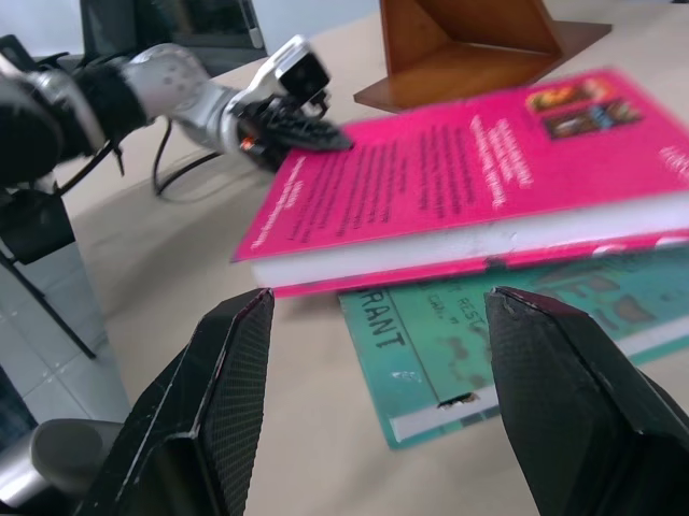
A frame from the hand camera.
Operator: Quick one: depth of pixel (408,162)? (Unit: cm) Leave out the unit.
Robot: 28.3
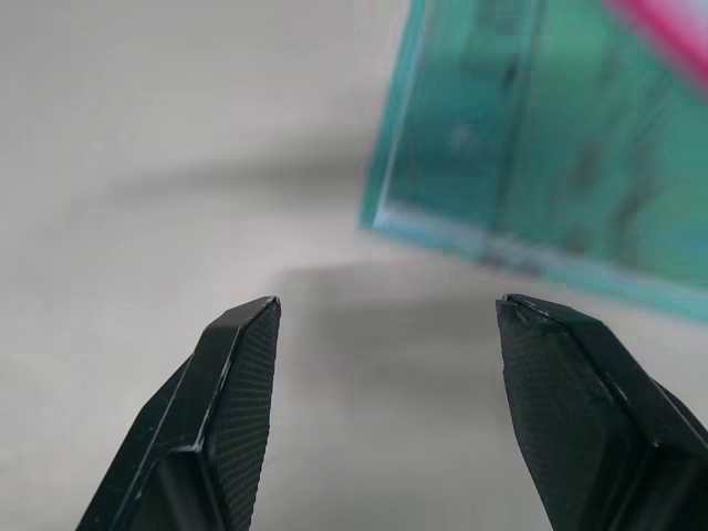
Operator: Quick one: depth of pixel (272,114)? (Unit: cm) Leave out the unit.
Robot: 12.7
